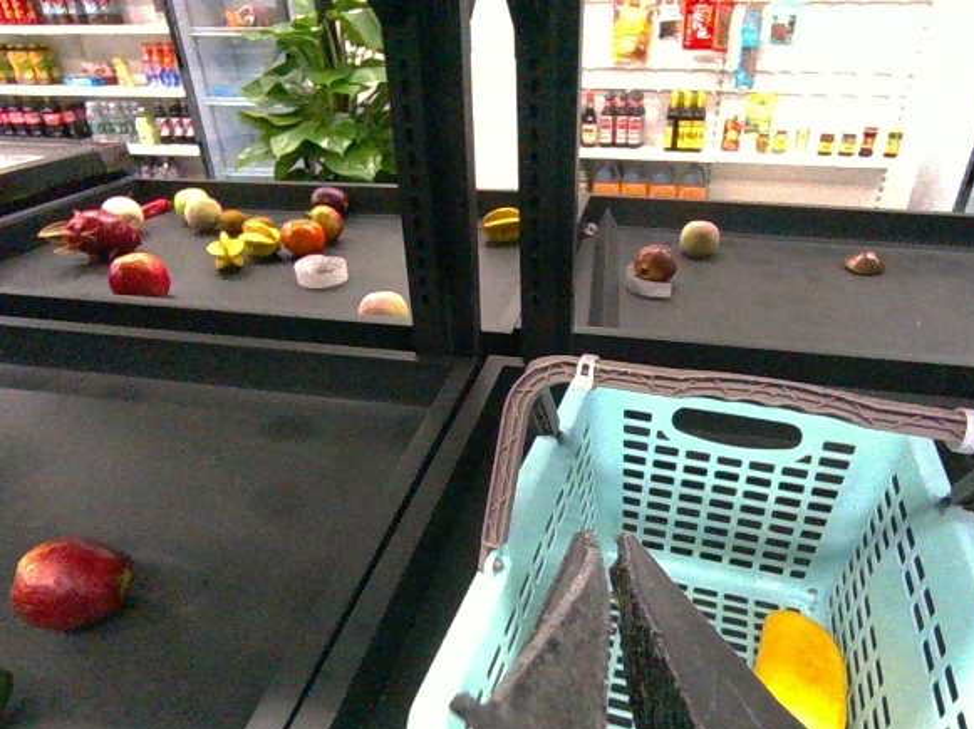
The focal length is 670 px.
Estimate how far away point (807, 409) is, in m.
0.350
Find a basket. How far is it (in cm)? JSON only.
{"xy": [671, 505], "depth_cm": 62.5}
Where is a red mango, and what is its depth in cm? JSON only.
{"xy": [72, 580], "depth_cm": 56.9}
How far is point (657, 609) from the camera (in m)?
0.083
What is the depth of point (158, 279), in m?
1.204
